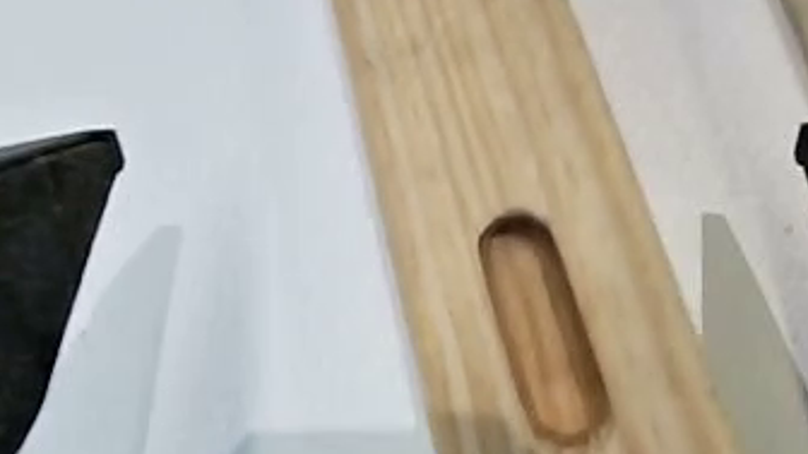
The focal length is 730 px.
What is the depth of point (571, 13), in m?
0.12
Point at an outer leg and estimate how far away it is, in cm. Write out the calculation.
Position in the image: (518, 299)
Endpoints: (397, 274), (640, 190)
Apparent size = sqrt((640 - 397)^2 + (274 - 190)^2) = 257 px
Physical size: about 3.9 cm
Distance = focal length * physical size / apparent size = 730 * 3.9 / 257 = 11.1 cm
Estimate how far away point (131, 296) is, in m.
0.13
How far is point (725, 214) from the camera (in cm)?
13.0
